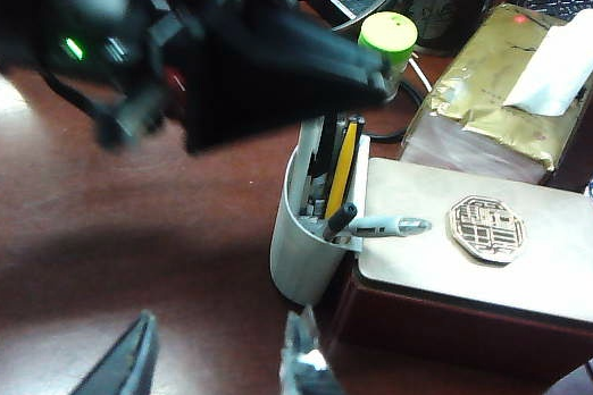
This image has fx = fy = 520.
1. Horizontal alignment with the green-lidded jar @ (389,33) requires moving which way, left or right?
Right
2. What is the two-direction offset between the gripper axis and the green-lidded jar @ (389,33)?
Right: 113 millimeters and down: 92 millimeters
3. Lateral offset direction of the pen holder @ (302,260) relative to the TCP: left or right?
Right
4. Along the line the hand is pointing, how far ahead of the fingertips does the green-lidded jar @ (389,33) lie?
382 millimeters
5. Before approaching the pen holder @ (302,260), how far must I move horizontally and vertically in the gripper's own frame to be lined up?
Right: 29 millimeters and down: 159 millimeters
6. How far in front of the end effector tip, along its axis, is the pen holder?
170 millimeters
